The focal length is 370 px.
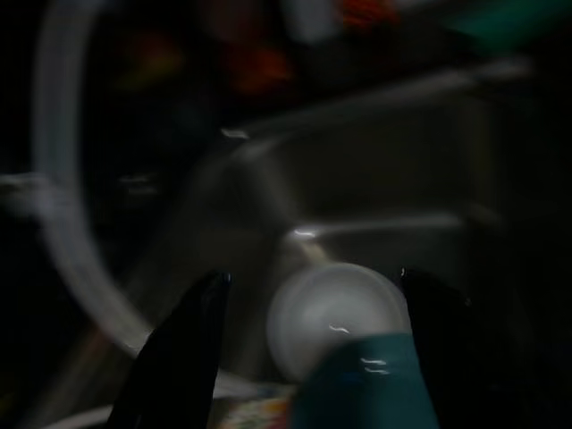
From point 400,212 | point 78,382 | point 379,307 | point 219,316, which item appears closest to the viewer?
point 219,316

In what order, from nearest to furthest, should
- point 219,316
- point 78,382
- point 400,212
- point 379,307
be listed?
point 219,316 < point 78,382 < point 379,307 < point 400,212

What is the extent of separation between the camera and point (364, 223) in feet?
1.891

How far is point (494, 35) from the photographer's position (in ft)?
1.263

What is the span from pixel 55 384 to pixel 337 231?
0.411 metres

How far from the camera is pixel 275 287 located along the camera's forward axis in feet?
1.769

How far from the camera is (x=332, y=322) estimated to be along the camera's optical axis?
0.451m

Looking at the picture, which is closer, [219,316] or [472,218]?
[219,316]

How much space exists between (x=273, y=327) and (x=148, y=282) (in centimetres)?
17.3

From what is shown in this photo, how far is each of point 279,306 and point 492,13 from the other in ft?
1.352

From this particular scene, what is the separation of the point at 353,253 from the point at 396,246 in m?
0.066

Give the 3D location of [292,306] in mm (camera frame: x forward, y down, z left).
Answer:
(465, 117, -7)

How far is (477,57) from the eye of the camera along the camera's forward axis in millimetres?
416

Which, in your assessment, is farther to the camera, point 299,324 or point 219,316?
point 299,324

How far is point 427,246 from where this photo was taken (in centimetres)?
50.9

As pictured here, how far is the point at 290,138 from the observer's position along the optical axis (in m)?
0.530

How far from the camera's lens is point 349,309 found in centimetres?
45.4

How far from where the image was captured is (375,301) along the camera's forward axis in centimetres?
44.5

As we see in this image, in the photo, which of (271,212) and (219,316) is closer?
(219,316)

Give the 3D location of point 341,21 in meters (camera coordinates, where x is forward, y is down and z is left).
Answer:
(0.600, -0.320, -0.091)

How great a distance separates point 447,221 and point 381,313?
179 millimetres

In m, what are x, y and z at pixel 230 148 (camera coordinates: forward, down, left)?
(0.518, -0.092, 0.081)

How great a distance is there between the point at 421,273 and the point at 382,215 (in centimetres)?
48.0
